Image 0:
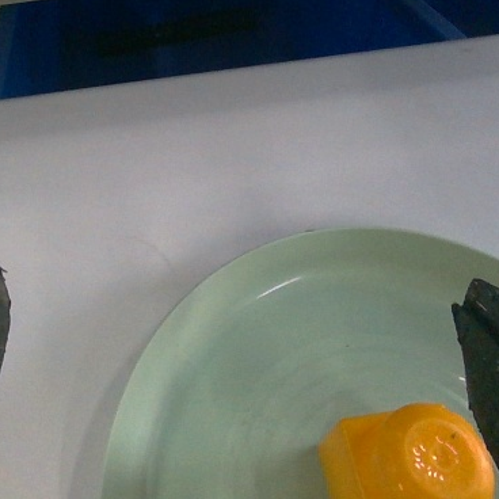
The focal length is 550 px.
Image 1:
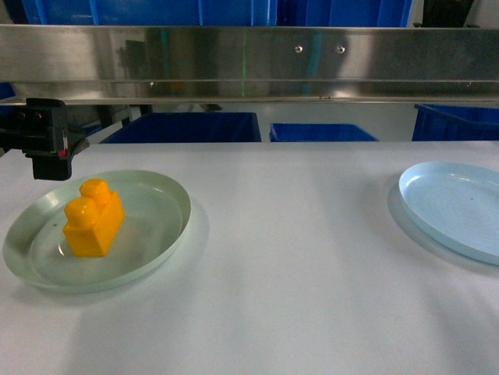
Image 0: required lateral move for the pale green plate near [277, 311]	right
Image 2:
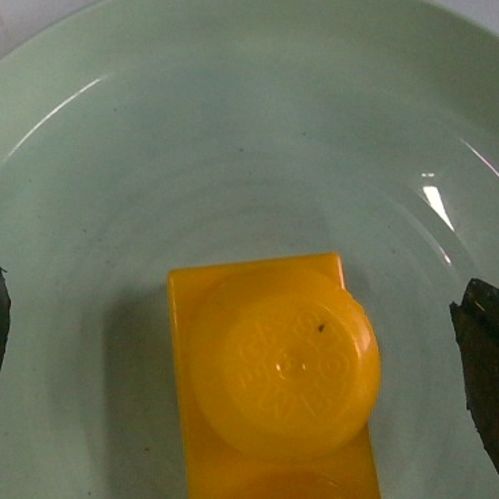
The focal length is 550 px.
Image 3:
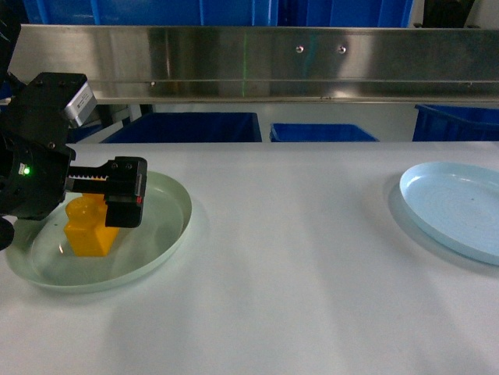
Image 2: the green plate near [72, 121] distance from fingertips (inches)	2.4
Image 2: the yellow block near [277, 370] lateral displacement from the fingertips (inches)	right by 0.2
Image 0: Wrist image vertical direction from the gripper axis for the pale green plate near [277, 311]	down
